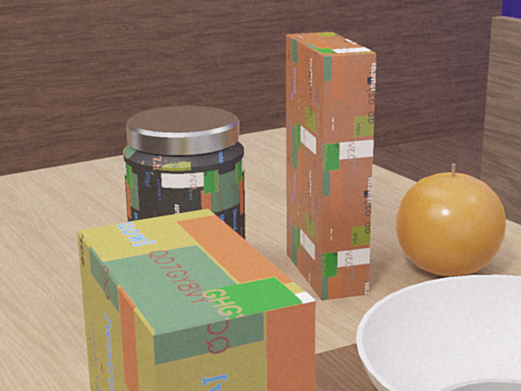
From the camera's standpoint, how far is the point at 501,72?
1268mm

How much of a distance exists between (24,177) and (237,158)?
445mm

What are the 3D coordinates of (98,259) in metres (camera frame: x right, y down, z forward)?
(-0.058, 0.023, 0.328)

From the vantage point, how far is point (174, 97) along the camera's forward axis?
3564 millimetres

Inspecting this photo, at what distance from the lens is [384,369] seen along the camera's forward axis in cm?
53.0

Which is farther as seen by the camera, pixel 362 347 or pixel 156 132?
pixel 156 132

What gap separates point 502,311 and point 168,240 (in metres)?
0.318

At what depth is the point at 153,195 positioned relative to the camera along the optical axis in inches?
21.97

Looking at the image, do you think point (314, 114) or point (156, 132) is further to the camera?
point (314, 114)

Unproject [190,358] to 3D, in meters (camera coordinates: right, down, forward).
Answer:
(-0.022, 0.050, 0.282)

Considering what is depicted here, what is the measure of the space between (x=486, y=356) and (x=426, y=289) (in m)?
0.055

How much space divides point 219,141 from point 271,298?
27.0cm

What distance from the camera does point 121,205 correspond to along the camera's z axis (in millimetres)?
866

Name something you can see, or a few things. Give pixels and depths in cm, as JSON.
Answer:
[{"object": "box", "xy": [330, 161], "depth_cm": 63.6}]

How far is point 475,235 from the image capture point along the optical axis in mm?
668

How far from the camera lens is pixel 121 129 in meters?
3.507

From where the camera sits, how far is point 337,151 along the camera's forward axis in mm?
635
